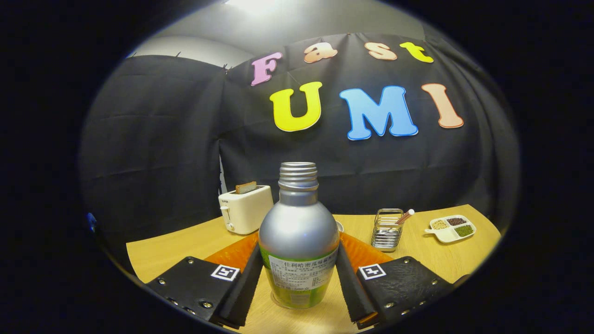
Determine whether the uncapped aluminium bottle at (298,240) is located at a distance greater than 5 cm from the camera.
Yes

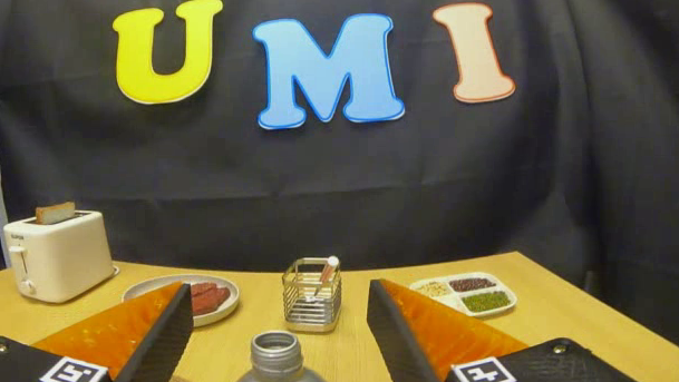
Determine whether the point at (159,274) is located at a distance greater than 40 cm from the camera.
Yes

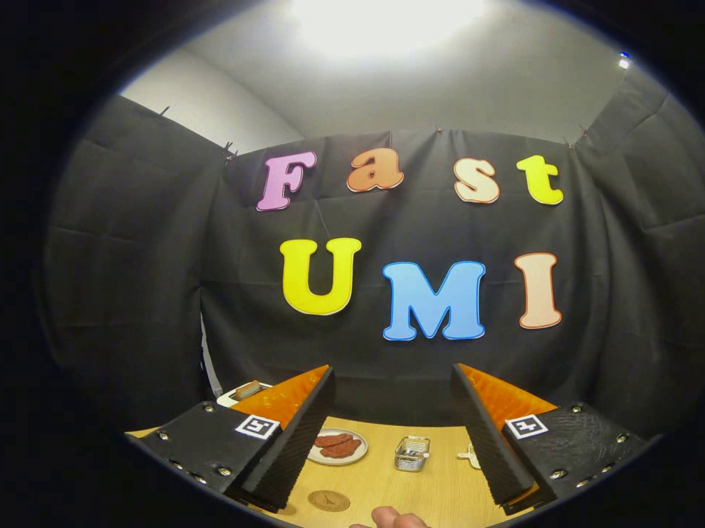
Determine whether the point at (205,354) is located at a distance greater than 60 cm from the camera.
Yes

